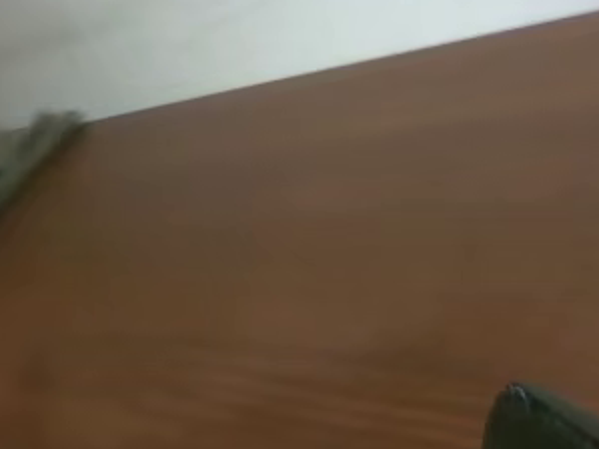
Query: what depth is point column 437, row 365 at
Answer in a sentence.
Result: In this image, the depth of point column 437, row 365 is roughly 33.0 cm.
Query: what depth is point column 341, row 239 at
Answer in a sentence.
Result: In this image, the depth of point column 341, row 239 is roughly 43.4 cm.
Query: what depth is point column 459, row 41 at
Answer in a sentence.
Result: In this image, the depth of point column 459, row 41 is roughly 61.2 cm.
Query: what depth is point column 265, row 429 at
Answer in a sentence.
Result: In this image, the depth of point column 265, row 429 is roughly 33.1 cm.
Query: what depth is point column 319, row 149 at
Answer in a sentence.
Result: In this image, the depth of point column 319, row 149 is roughly 54.3 cm.
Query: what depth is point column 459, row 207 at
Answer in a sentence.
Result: In this image, the depth of point column 459, row 207 is roughly 41.9 cm.
